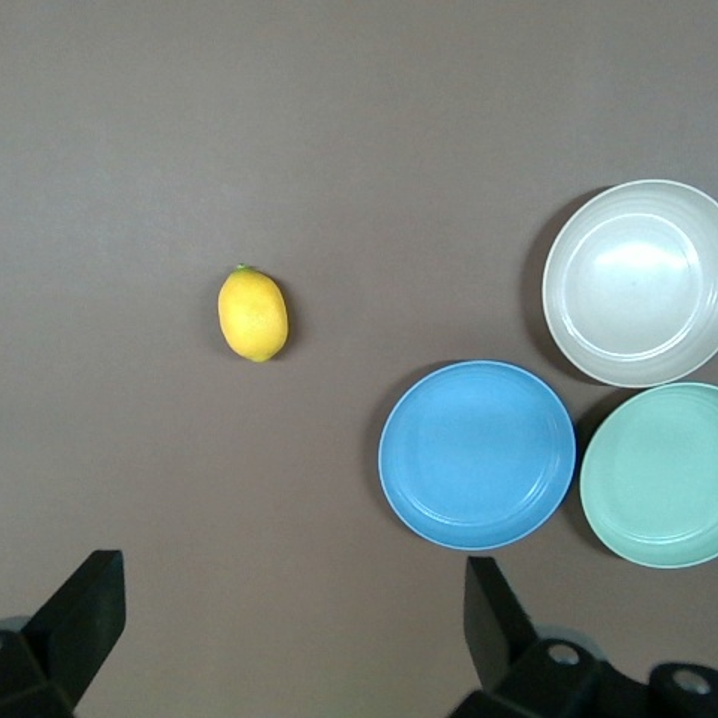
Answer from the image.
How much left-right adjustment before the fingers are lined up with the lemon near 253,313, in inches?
left: 2.4 inches
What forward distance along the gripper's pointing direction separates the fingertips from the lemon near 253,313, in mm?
361 millimeters
